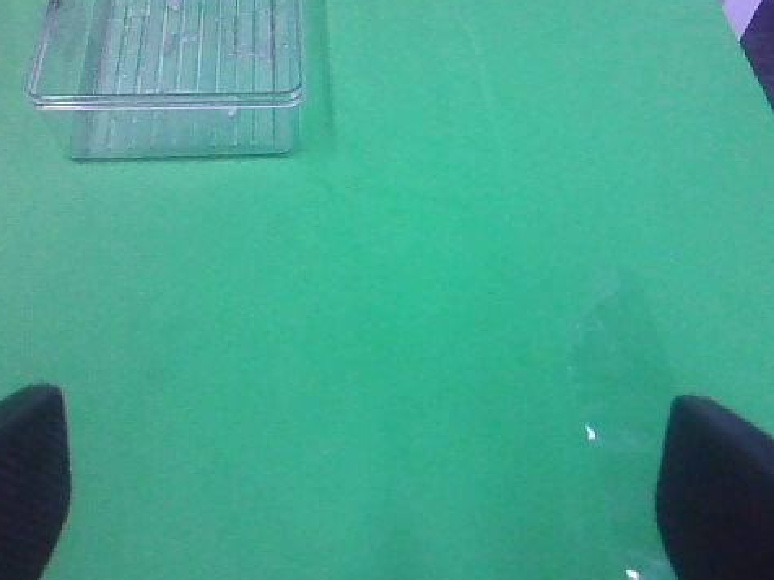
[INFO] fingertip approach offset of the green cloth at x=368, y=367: 219 mm
